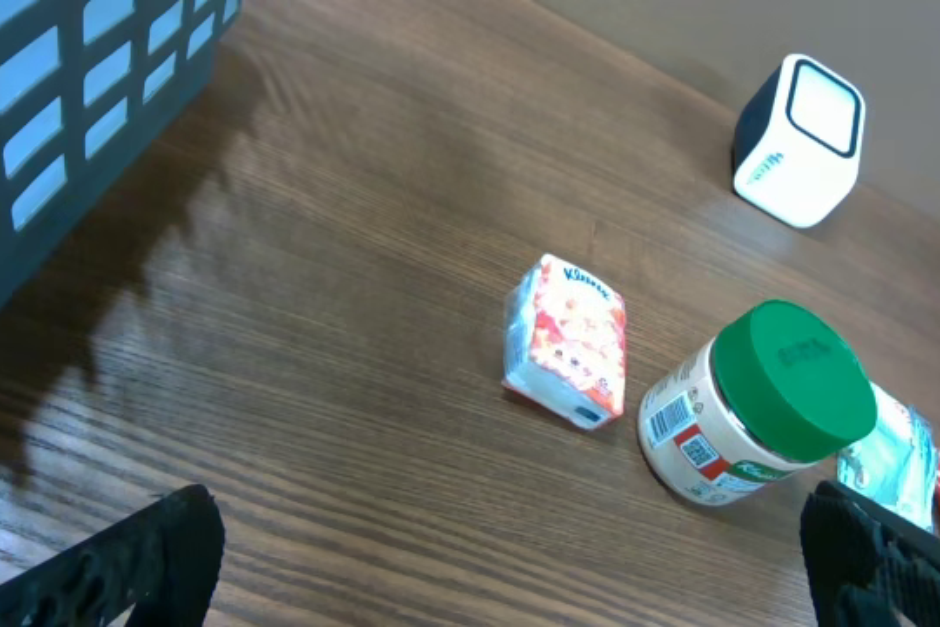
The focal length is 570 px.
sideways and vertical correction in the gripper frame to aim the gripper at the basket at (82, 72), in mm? left by 125; up by 64
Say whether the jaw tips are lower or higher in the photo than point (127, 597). higher
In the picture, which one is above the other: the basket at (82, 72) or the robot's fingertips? the basket at (82, 72)
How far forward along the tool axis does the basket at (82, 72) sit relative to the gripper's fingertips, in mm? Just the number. 106
